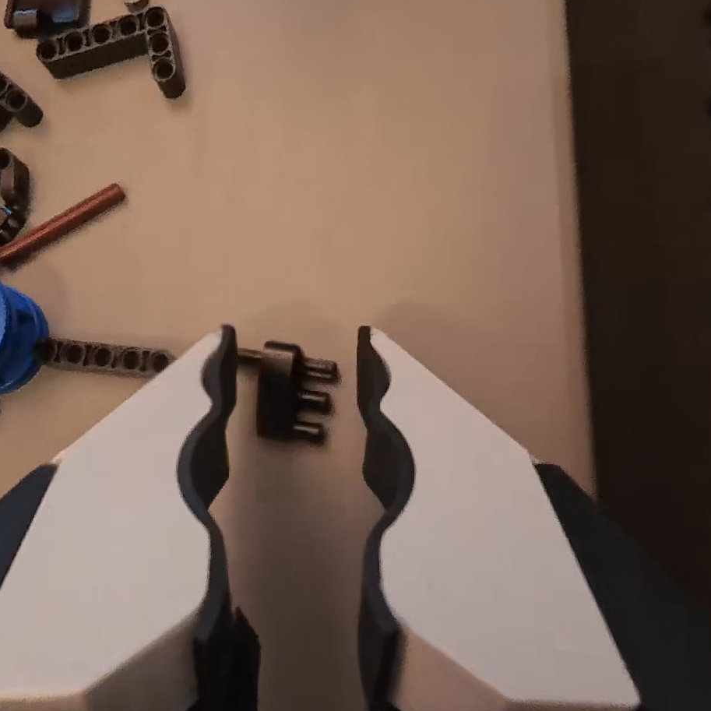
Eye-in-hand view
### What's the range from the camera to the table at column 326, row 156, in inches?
6.8in

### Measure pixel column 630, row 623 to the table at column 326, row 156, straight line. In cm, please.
13.7cm

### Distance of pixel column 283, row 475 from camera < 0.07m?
nope

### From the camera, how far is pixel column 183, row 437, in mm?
96mm

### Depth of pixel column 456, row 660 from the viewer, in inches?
2.6in

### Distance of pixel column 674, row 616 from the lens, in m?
0.073m

